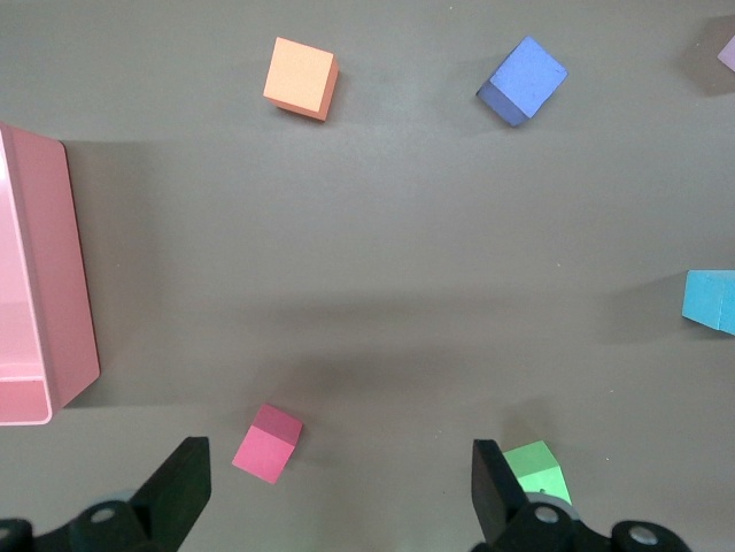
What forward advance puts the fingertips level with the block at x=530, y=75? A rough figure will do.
0.31 meters
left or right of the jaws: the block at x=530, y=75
right
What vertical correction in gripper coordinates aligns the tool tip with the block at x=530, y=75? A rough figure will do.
up 0.25 meters
